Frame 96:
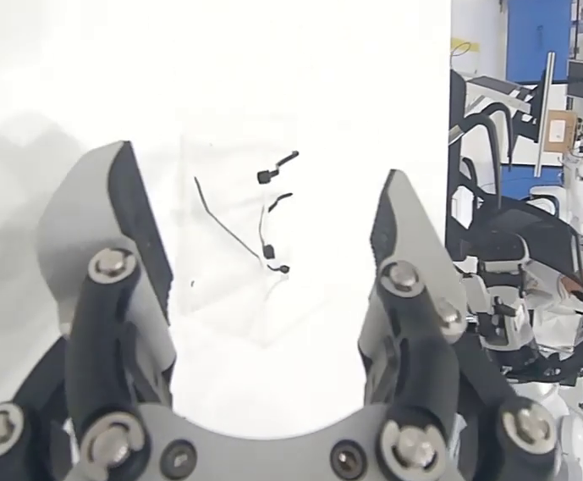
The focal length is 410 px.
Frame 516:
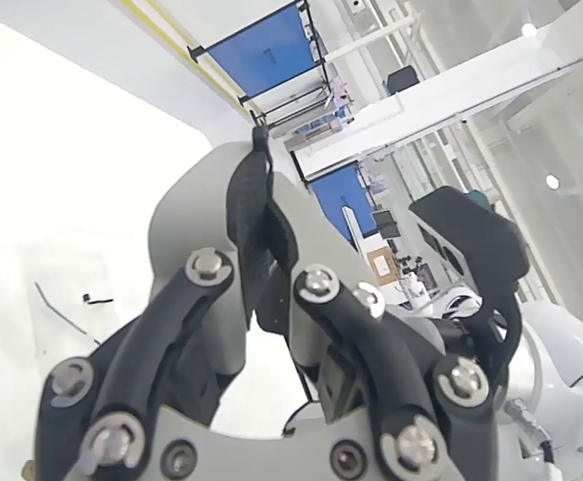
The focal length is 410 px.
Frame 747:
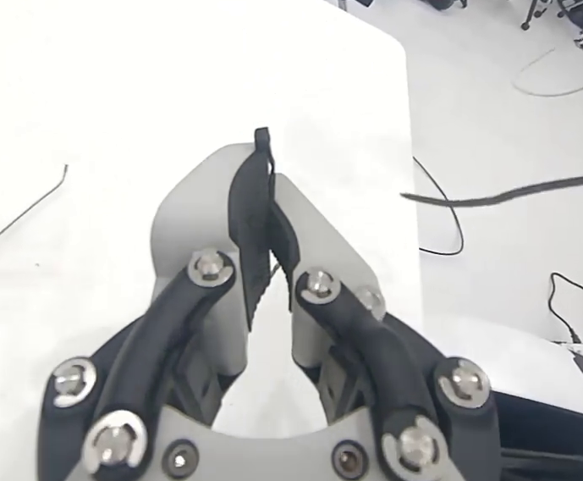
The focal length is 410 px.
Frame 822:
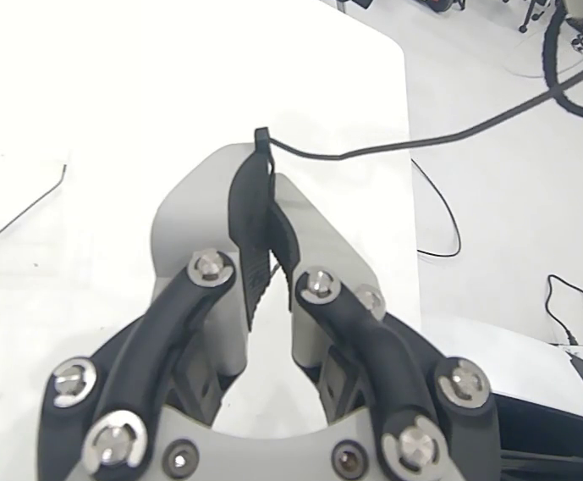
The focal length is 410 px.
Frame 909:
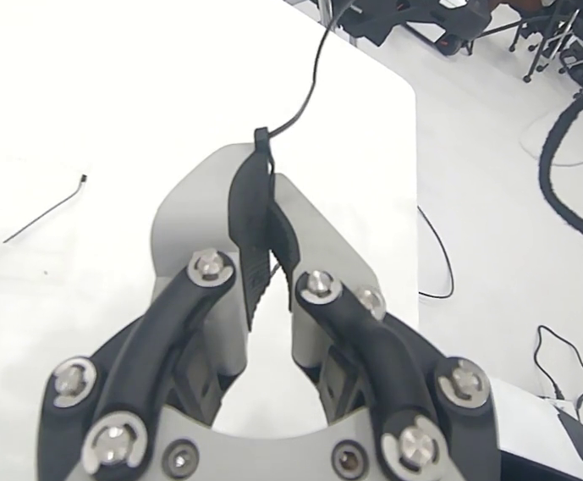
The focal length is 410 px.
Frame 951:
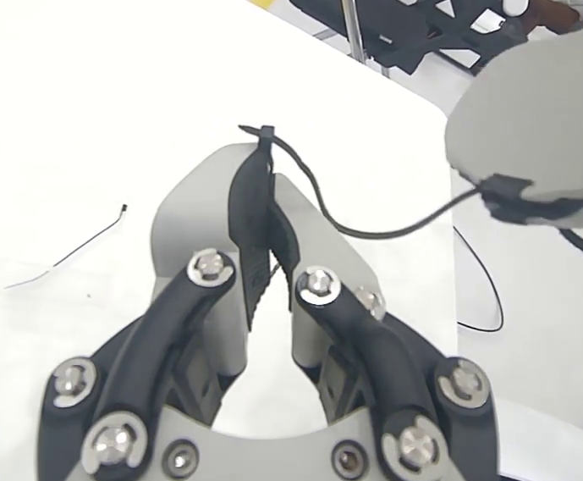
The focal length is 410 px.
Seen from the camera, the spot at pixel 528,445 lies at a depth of seven hundred eighteen millimetres.
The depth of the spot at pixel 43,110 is three hundred twenty-six millimetres.
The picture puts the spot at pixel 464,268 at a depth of one thousand four hundred sixty-four millimetres.
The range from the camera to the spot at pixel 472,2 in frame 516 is four thousand four hundred forty-six millimetres.
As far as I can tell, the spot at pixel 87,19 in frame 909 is three hundred fifty-eight millimetres from the camera.
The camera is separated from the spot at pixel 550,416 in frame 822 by seven hundred twenty-five millimetres.
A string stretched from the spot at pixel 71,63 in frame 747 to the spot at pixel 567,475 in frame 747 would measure eight hundred seven millimetres.
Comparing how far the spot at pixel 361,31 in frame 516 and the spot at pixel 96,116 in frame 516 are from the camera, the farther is the spot at pixel 361,31 in frame 516.
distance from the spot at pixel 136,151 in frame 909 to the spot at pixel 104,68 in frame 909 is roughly ninety-seven millimetres
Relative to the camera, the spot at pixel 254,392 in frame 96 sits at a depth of two hundred fifty-seven millimetres.
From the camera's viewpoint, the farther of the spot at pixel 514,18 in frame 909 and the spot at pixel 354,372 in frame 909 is the spot at pixel 514,18 in frame 909.
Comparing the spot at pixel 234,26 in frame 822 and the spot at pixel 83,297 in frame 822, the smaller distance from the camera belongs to the spot at pixel 83,297 in frame 822.
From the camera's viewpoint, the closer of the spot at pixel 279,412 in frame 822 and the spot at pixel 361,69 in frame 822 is the spot at pixel 279,412 in frame 822.
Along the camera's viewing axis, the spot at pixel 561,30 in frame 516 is three thousand one hundred fifty-five millimetres out.
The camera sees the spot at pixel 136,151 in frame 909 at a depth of three hundred twenty-two millimetres.
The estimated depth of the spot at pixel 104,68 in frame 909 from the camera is three hundred forty-one millimetres.
